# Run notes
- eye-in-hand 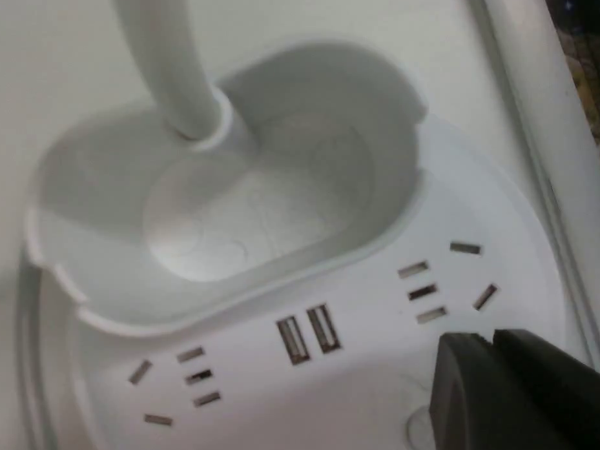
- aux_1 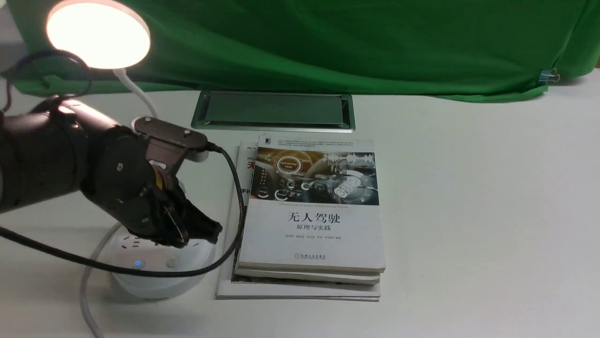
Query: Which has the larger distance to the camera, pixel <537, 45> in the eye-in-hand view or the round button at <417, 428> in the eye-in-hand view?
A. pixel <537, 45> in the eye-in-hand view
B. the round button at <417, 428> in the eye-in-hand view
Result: A. pixel <537, 45> in the eye-in-hand view
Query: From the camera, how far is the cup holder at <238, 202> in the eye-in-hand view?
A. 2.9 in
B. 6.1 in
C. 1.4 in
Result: B. 6.1 in
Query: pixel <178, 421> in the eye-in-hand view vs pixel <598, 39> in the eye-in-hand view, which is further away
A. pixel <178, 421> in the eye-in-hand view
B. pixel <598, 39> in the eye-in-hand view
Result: B. pixel <598, 39> in the eye-in-hand view
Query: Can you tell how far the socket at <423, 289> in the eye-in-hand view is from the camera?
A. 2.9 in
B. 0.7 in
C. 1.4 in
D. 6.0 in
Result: D. 6.0 in
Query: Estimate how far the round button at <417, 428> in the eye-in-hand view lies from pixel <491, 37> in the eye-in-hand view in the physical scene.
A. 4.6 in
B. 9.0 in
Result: A. 4.6 in
